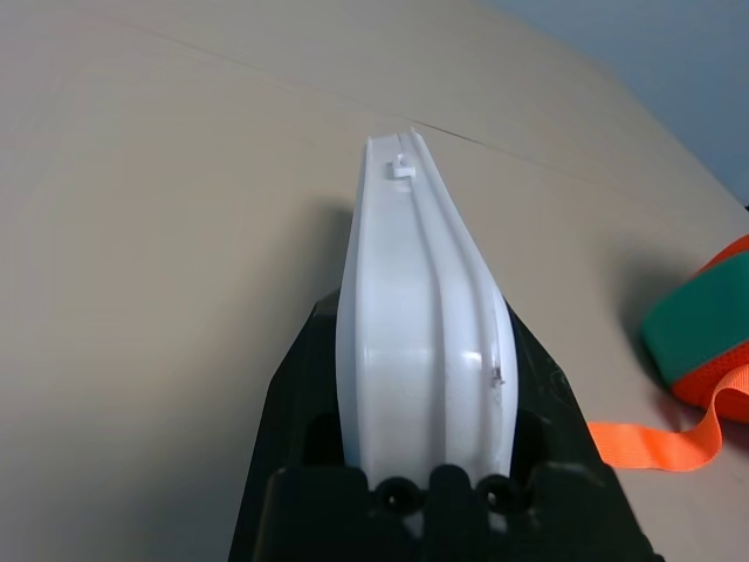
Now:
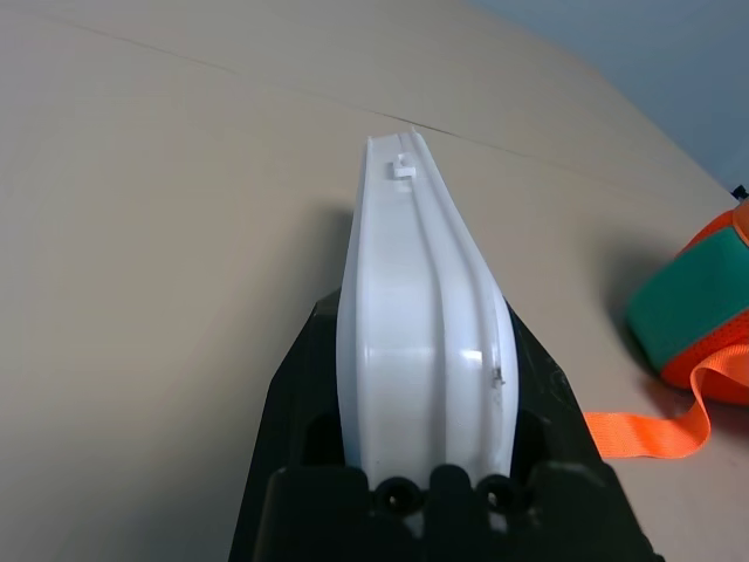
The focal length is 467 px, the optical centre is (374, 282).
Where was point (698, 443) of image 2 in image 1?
[707, 457]
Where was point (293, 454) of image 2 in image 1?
on the gripper
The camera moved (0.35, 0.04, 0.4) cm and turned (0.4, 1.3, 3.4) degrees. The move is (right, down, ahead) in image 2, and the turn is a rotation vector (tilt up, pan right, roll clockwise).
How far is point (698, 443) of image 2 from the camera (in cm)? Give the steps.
In image 1: (707, 457)
Lens distortion: small
With the camera's turn undone = (707, 457) rotated by (-0.4, -1.3, -3.4) degrees = (702, 438)
Shift in y = 438 - 443 = -5 px, too small to triangulate
Depth by eye ≈ 27.2 cm
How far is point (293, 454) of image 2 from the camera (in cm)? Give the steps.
In image 1: it moves with the camera, so can't triangulate
Depth by eye ≈ 7.2 cm
